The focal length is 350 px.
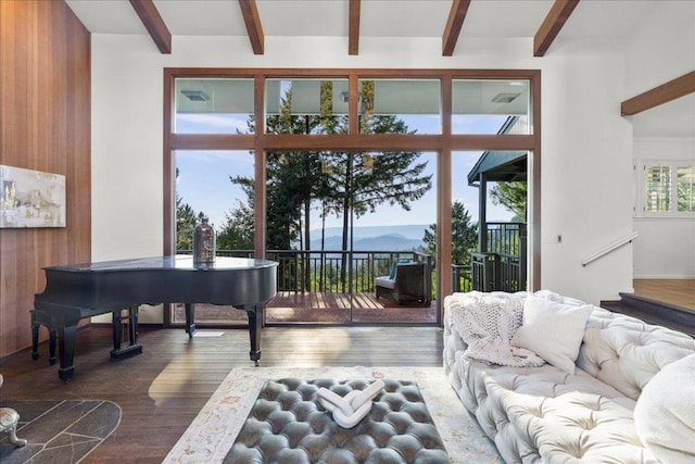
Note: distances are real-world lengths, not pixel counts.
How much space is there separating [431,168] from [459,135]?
551mm

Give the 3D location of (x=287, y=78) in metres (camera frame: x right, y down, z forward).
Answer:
(-0.79, -2.02, 4.57)

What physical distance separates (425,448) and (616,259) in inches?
176

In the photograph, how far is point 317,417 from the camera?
166 cm

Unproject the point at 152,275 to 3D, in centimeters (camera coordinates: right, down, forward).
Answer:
(-165, 37, 294)

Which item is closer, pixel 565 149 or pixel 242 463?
pixel 242 463

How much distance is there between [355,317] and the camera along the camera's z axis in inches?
187

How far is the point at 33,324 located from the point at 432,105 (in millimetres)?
5071

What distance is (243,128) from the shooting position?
4.55m

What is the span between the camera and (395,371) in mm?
3152

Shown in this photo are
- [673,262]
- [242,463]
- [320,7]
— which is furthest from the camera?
[673,262]

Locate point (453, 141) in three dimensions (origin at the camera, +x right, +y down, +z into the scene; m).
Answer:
(1.38, -1.18, 4.52)

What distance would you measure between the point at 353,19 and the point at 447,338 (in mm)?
3698

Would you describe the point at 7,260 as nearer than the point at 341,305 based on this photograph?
Yes

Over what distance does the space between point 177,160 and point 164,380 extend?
2813 millimetres

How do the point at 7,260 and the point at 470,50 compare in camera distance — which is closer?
the point at 7,260

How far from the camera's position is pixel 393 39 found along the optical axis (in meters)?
4.52

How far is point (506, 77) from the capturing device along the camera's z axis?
15.0 ft

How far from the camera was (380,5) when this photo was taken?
415 cm

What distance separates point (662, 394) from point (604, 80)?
181 inches

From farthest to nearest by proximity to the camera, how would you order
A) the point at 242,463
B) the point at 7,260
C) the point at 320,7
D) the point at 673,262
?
the point at 673,262 → the point at 320,7 → the point at 7,260 → the point at 242,463

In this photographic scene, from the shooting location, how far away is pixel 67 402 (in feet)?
8.62

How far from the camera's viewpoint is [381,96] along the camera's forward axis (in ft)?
15.2
